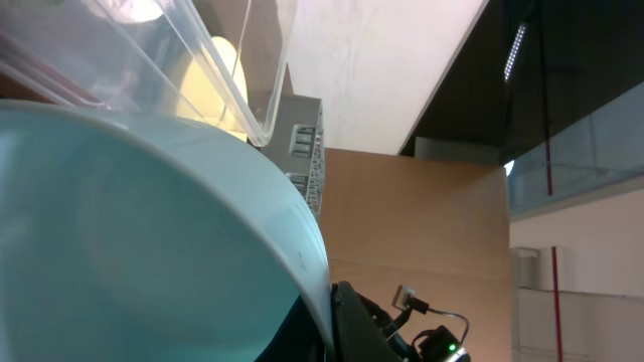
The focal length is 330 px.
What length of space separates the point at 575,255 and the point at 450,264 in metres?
2.024

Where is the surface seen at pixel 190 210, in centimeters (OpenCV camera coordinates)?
(-4.7, 1.0, 11.5)

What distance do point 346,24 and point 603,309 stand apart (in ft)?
9.825

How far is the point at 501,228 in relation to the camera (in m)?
1.210

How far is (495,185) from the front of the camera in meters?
1.256

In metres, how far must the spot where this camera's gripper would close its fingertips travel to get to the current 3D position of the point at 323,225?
1.087

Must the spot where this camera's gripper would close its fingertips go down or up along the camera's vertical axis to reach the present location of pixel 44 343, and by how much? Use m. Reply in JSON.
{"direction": "down", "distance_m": 0.021}

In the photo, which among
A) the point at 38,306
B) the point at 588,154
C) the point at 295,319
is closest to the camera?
the point at 295,319

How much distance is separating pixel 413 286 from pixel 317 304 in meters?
1.163

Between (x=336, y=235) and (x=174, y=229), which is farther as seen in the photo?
(x=336, y=235)

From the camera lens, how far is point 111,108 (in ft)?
0.676

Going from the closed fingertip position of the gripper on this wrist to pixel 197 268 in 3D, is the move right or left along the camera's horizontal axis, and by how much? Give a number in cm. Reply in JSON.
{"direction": "left", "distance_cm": 4.8}

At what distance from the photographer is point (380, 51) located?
2.274 ft

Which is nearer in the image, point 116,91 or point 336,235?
point 116,91

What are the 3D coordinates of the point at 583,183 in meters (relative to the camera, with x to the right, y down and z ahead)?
(1.592, 0.012, 1.991)

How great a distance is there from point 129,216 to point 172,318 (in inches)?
1.88

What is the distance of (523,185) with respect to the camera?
100.71 inches

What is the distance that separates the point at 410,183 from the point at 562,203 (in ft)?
5.031

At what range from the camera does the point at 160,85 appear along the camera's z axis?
0.252 m

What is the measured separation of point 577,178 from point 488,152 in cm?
119.6

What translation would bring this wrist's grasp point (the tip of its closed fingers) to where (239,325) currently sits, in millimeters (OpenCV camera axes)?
(-33, 24, 36)

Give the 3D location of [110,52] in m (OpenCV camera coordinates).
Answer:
(-0.129, -0.077, 0.194)

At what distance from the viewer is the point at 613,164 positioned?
5.965 feet

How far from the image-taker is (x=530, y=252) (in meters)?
2.990

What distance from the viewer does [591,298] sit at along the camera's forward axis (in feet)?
8.237

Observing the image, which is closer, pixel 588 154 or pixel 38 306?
pixel 38 306

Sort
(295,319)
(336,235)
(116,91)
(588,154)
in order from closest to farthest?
(295,319), (116,91), (336,235), (588,154)
